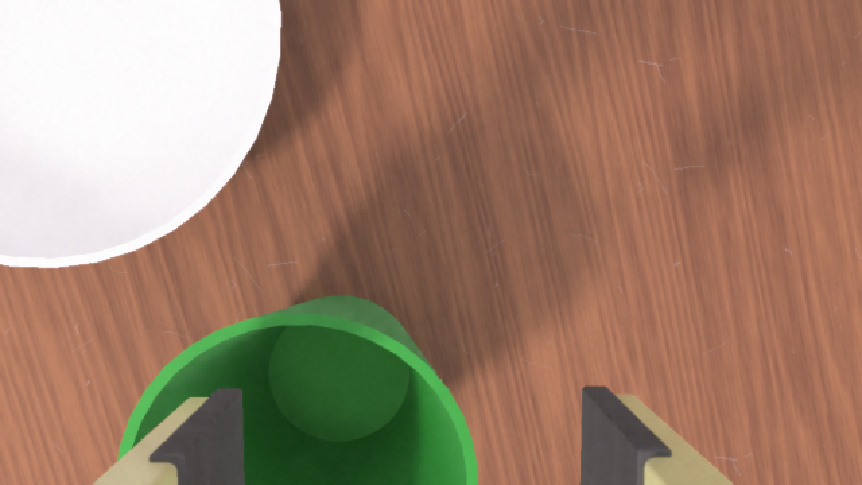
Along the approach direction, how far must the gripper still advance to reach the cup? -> 11.0 cm
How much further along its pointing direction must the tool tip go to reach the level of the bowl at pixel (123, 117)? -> 10.7 cm
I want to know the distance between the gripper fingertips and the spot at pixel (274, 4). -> 14.2 cm
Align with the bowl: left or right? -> left
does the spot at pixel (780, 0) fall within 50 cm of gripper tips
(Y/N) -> Y
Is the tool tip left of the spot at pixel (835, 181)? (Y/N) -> Y
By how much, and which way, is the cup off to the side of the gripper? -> left by 3.8 cm
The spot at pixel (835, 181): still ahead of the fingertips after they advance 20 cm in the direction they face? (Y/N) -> N
